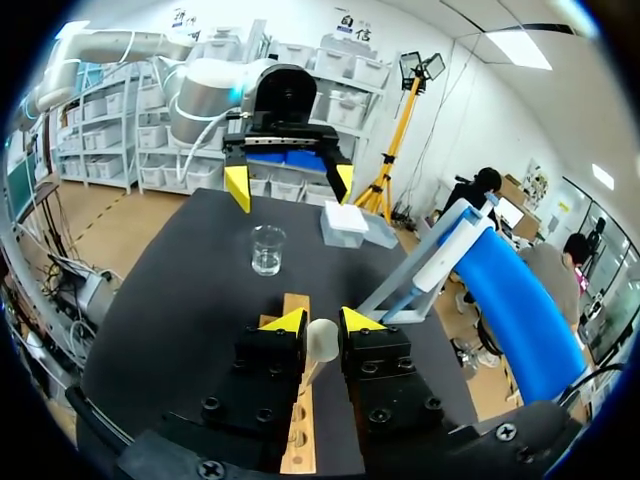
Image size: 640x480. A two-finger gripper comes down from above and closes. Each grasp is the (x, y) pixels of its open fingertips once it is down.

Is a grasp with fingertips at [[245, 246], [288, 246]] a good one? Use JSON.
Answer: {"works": true}

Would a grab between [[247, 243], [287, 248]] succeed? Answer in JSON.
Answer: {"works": true}

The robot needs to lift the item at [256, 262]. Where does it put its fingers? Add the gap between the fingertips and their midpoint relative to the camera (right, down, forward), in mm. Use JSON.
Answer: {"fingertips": [[245, 246], [288, 251]], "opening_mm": 87, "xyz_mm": [-113, 30, 409]}

